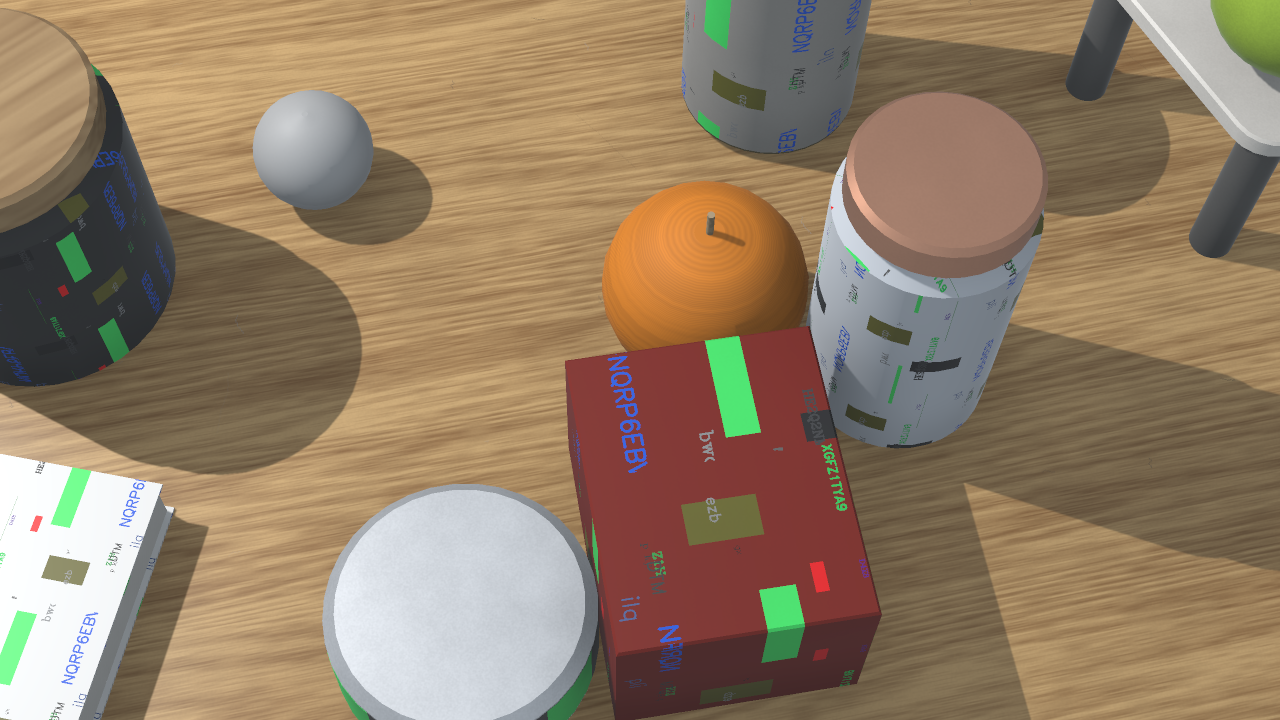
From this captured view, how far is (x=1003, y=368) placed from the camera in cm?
63.9

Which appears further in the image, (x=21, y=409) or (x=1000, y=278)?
(x=21, y=409)

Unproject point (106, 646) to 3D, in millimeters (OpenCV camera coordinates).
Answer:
(-168, 90, 571)

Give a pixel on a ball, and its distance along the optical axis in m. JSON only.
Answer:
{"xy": [313, 149], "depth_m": 0.633}

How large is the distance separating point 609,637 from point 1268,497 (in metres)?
0.24

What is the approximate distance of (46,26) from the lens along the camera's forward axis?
57.2 cm

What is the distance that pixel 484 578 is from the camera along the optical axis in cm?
56.0

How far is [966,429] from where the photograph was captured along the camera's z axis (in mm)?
627

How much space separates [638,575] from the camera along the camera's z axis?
0.53 metres

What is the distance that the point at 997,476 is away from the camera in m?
0.62

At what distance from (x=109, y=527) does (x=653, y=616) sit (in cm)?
18.5

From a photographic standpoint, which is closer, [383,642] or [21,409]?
[383,642]

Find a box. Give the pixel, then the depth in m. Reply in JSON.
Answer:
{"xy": [718, 523], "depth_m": 0.540}

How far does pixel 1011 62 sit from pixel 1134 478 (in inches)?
7.09

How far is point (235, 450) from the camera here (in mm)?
618

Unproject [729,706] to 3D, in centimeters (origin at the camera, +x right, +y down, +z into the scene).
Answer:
(2.9, 11.0, 57.7)

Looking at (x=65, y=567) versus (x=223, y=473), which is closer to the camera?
(x=65, y=567)

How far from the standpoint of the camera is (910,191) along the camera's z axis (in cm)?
52.4
